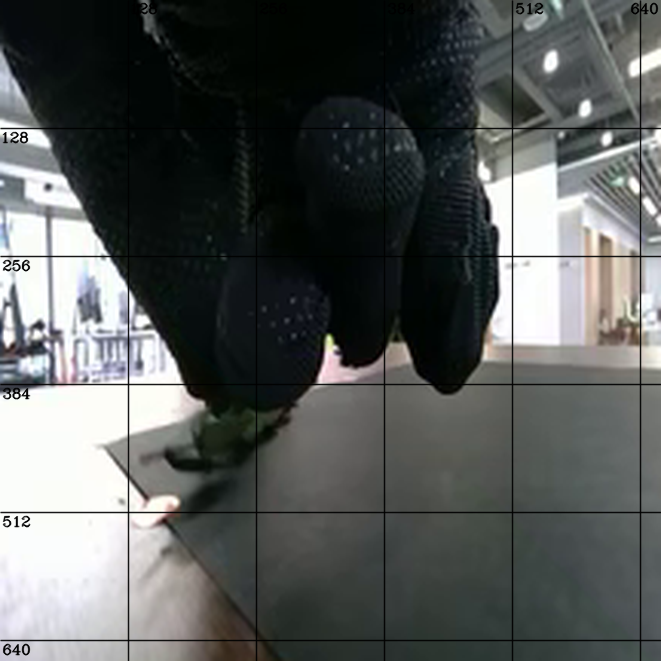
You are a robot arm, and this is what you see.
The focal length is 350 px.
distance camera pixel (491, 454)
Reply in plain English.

Pixel (491, 454) sits 12.1 cm from the camera.

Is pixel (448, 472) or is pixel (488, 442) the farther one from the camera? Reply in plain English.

Between pixel (448, 472) and pixel (488, 442), the greater distance from the camera belongs to pixel (488, 442).

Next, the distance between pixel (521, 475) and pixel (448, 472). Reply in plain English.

distance from pixel (521, 475) to pixel (448, 472) is roughly 2.2 cm

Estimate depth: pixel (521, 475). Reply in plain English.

Pixel (521, 475) appears at a camera distance of 10.8 cm.

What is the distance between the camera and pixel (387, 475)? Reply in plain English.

Measured from the camera, pixel (387, 475) is 11.1 cm away.

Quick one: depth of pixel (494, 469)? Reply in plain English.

Pixel (494, 469) lies at roughly 11.1 cm from the camera.

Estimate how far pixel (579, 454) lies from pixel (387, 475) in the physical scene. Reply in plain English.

As the crow flies, pixel (387, 475) to pixel (579, 454) is 7.0 cm.

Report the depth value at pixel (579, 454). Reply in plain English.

Along the camera's viewing axis, pixel (579, 454) is 12.1 cm out.

